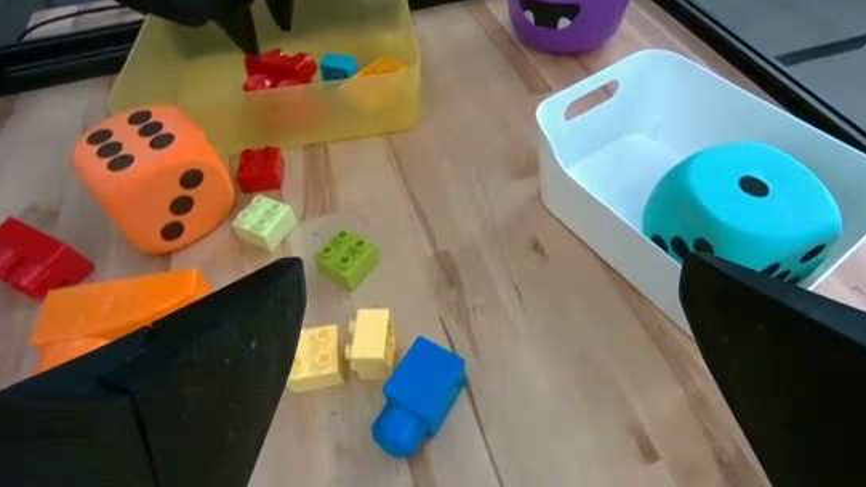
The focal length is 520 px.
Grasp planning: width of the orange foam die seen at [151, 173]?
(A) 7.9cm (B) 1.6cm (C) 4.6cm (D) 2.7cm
A
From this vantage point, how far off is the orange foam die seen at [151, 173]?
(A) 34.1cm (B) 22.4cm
A
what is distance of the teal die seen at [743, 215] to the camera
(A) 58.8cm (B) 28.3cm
B
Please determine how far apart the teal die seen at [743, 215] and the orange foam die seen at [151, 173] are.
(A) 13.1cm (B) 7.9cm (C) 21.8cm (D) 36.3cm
D
